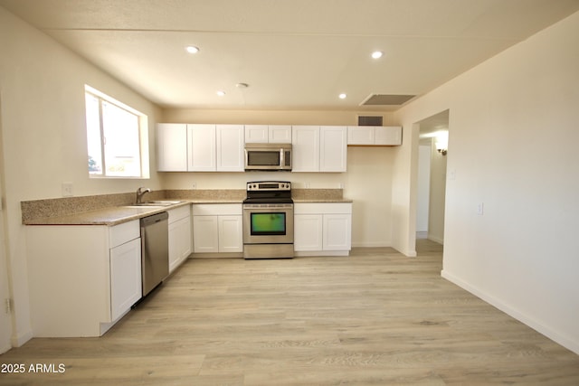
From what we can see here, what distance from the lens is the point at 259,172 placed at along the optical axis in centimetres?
427

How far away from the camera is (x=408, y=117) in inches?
155

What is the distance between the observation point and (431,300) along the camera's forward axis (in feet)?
8.16

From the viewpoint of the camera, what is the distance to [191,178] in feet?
14.1

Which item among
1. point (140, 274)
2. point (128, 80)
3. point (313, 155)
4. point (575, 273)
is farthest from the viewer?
point (313, 155)

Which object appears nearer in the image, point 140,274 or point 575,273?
point 575,273

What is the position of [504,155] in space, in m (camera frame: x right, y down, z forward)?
(2.14, -0.38, 2.26)

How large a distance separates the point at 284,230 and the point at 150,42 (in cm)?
292

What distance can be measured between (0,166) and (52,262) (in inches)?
31.8

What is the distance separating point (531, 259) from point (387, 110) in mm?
3167

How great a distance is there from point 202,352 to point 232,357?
0.25m

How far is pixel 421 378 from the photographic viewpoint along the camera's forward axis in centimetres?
151

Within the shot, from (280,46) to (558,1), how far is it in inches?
80.8

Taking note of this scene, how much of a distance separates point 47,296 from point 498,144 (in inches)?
172

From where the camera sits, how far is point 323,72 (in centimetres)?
269

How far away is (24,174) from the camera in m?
1.81

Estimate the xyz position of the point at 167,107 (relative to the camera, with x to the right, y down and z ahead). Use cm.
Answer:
(-220, -156, 412)

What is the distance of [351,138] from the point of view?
13.5 feet

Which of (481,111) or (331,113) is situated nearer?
(481,111)

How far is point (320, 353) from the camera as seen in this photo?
1718 millimetres

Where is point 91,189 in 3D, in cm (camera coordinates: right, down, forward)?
(-217, -4, 250)

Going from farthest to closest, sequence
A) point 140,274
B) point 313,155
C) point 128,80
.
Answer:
point 313,155 > point 128,80 > point 140,274
